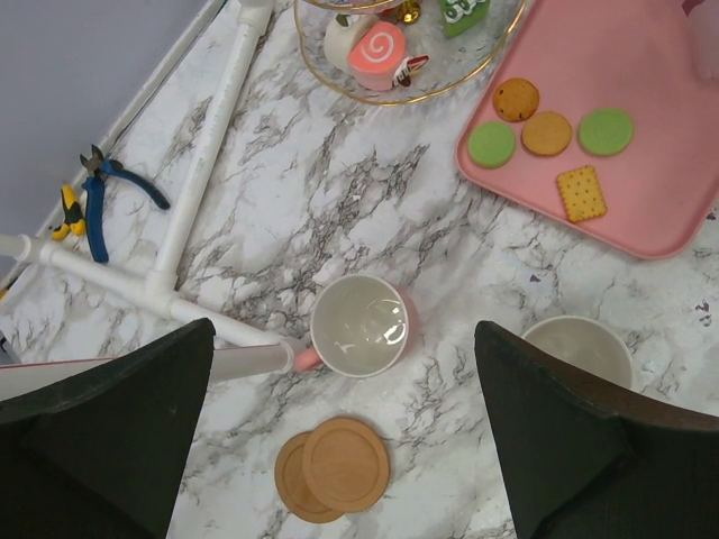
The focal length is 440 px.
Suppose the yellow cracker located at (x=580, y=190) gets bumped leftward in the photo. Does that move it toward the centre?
Yes.
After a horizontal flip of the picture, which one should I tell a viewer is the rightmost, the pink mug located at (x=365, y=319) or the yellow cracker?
The pink mug.
